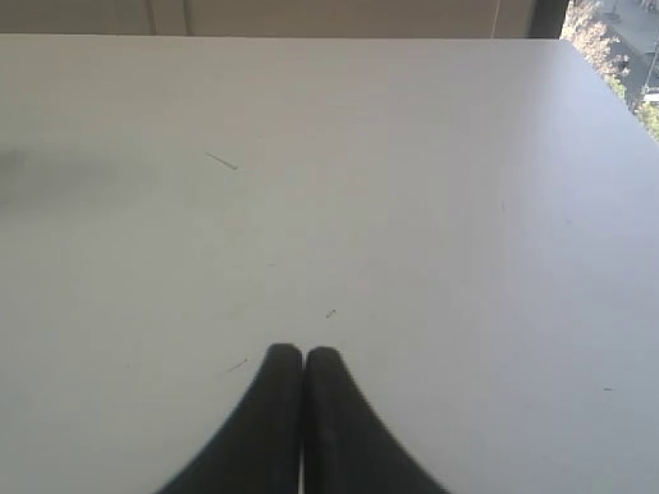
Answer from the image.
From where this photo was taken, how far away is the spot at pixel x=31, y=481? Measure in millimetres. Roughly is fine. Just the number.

241

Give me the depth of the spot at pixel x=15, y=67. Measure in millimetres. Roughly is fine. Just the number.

594

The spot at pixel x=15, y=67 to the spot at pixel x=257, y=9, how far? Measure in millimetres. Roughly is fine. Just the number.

260

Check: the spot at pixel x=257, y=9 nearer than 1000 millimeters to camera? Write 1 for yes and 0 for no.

1

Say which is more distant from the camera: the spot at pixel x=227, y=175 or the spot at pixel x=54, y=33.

spot at pixel x=54, y=33

